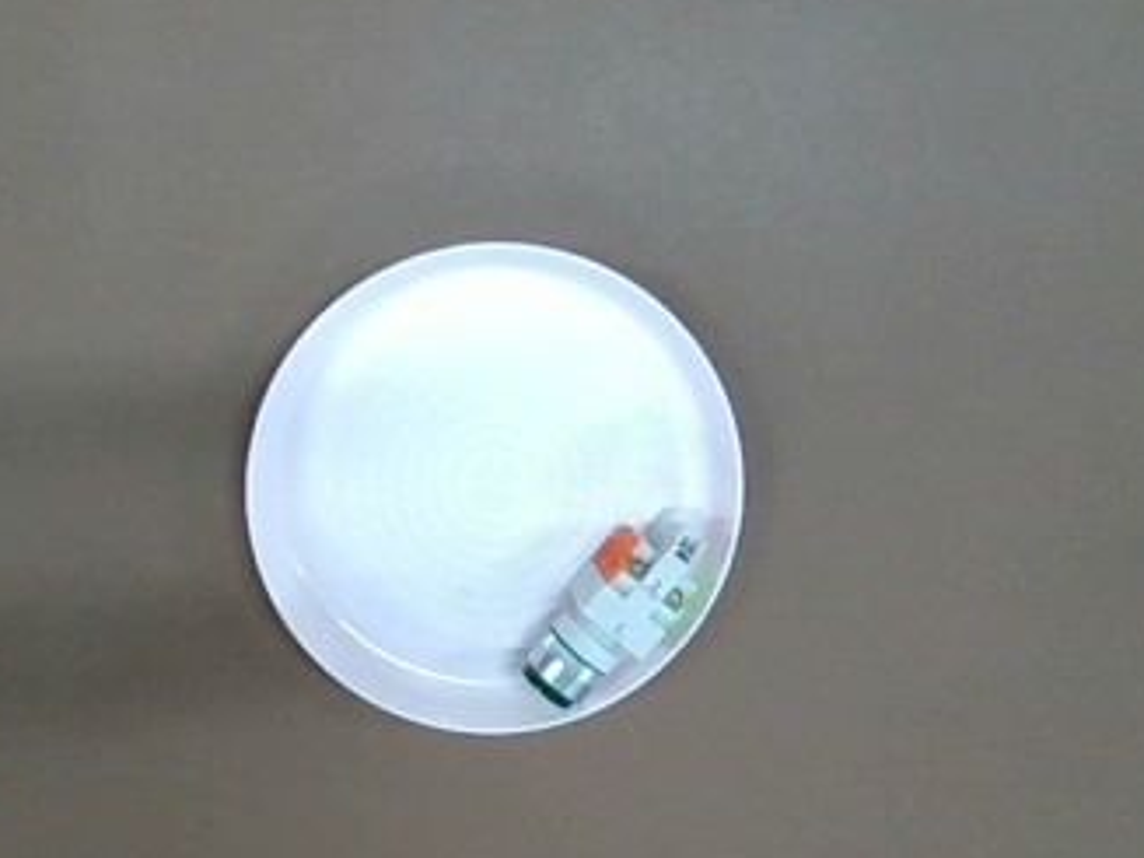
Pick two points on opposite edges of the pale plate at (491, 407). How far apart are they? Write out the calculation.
True size ≈ 18.6 cm
Edge pixels: (320, 663), (671, 311)
Size in the image = √((671 - 320)² + (663 - 311)²) = 497 px
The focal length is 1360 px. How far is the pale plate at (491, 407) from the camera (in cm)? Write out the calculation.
Depth = focal length · true size / size in the image = 1360 · 18.6 / 497 = 50.9 cm
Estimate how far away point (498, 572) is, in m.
0.520
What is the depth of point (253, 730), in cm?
52.7
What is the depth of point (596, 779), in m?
0.537
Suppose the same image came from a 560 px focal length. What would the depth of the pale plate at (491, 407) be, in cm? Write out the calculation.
Depth = focal length · true size / size in the image = 560 · 18.6 / 497 = 21.0 cm
